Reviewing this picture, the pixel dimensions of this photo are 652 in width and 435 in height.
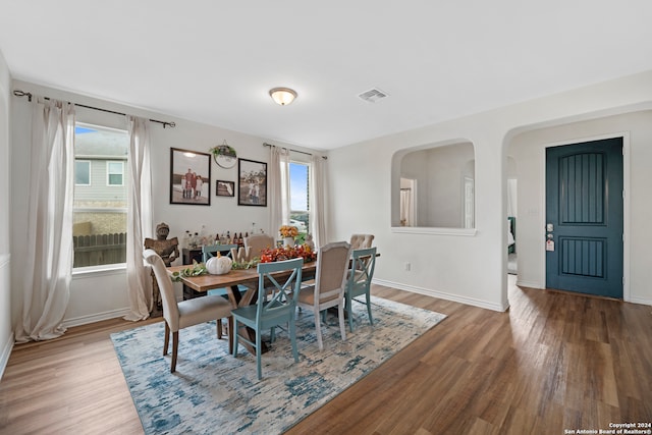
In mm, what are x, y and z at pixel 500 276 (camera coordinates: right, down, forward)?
(2278, 770, 3582)

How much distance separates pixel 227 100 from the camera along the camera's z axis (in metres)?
3.37

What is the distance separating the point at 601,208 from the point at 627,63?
248 centimetres

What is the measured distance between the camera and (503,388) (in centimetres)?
201

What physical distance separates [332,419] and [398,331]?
1.46 m

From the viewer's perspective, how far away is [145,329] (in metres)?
3.05

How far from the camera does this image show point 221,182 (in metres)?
4.41

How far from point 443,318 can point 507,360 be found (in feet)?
3.17

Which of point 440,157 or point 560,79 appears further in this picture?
point 440,157

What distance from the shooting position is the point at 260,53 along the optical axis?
2.39 metres

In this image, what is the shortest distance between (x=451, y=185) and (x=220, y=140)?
16.0 feet

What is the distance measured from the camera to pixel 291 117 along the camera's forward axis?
3.98 metres

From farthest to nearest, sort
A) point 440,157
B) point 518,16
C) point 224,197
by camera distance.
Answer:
point 440,157, point 224,197, point 518,16

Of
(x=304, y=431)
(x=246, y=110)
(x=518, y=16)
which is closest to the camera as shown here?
(x=304, y=431)

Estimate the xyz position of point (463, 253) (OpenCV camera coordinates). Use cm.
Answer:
(198, 51, 396)

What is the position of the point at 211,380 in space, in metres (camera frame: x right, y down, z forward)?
(-0.89, 1.26, 2.12)

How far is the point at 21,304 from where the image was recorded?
2838mm

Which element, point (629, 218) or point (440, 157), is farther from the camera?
point (440, 157)

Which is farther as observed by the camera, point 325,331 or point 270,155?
point 270,155

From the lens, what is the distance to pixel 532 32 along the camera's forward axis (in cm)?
210

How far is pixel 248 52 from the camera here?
2.38 meters

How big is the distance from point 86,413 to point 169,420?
1.96 feet

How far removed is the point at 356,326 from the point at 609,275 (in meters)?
4.00
